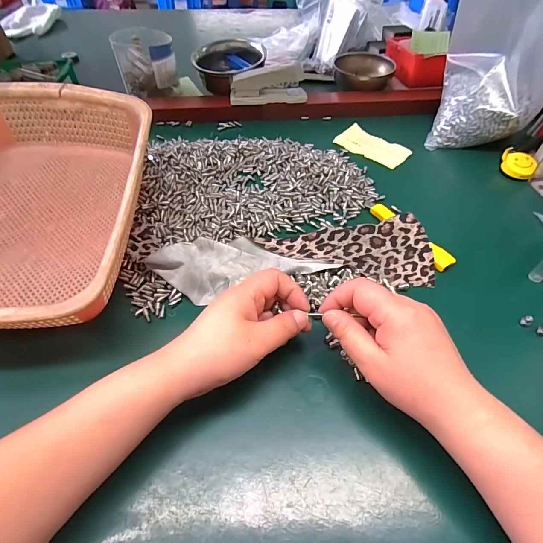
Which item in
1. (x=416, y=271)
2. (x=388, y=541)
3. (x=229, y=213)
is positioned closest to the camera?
(x=388, y=541)

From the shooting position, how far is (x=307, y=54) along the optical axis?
0.699 m

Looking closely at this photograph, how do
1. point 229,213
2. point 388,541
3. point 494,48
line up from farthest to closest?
1. point 494,48
2. point 229,213
3. point 388,541

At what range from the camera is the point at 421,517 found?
23.0 cm

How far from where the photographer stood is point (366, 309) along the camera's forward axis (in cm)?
24.8

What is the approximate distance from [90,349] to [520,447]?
0.342 m

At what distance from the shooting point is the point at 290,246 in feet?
1.266

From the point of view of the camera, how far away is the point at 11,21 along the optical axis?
0.787m

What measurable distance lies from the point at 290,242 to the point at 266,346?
168mm

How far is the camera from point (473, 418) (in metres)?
0.210

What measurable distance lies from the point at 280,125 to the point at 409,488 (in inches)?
20.43

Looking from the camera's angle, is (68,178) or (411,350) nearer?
(411,350)

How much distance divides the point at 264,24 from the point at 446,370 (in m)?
0.930

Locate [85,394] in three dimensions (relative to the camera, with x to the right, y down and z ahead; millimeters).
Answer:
(-120, 79, 218)

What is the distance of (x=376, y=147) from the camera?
0.515 m

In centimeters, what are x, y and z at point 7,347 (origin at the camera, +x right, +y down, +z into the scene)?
(-23.4, 6.7, 30.0)

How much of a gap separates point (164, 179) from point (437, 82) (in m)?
0.482

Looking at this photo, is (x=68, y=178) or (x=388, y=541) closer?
(x=388, y=541)

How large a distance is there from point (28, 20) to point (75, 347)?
90.1 cm

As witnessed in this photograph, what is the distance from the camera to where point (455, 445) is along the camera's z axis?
214 mm

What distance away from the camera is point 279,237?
391 mm

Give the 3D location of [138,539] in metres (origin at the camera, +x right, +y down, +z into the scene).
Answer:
(-0.087, 0.176, 0.222)

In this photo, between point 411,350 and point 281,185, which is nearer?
point 411,350
